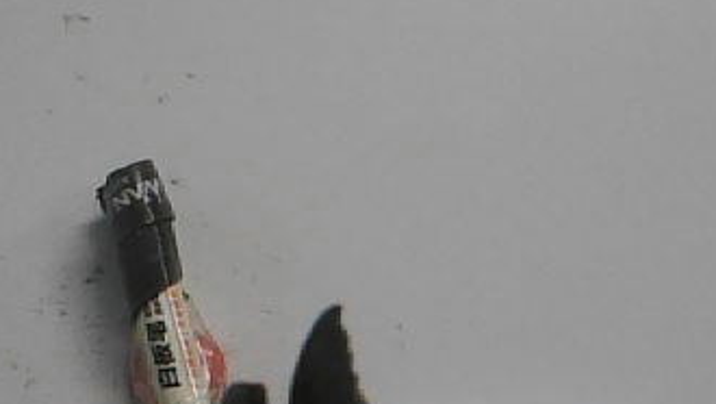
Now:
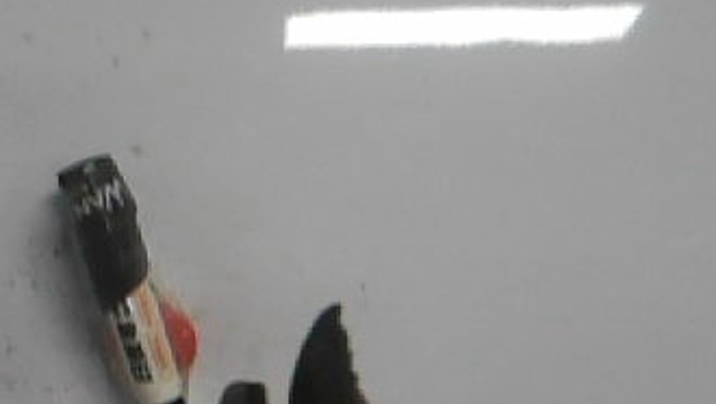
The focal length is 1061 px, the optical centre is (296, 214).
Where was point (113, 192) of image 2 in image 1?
[152, 188]
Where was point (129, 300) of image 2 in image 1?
[161, 298]
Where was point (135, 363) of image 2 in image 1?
[163, 366]
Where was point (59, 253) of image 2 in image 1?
[91, 281]
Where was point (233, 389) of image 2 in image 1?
on the gripper
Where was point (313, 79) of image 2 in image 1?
[348, 118]
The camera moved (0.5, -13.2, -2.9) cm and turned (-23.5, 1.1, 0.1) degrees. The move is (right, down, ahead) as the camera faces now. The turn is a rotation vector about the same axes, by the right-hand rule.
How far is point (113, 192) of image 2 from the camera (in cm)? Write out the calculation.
Match in image 1: (152, 188)
Lens distortion: small
Without the rotation = (152, 188) rotated by (23.5, -1.1, -0.1) degrees = (115, -279)
Disparity in y = -279 − 192 = -471 px
Pixels from centre = -279 − 214 = -493 px
Depth = (focal length × move down − pixels from centre × move ahead) ÷ disparity = (1061 × (-13.2) − (-493) × (-2.9)) ÷ (-471) = (-14005.2 − 1429.7) ÷ (-471) = -15434.9 ÷ (-471) = 32.8 cm
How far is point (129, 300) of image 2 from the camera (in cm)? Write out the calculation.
Match in image 1: (161, 298)
Lens distortion: small
Without the rotation = (161, 298) rotated by (23.5, -1.1, -0.1) degrees = (132, -151)
Disparity in y = -151 − 300 = -451 px
Pixels from centre = -151 − 214 = -365 px
Depth = (focal length × move down − pixels from centre × move ahead) ÷ disparity = (1061 × (-13.2) − (-365) × (-2.9)) ÷ (-451) = (-14005.2 − 1058.5) ÷ (-451) = -15063.7 ÷ (-451) = 33.4 cm
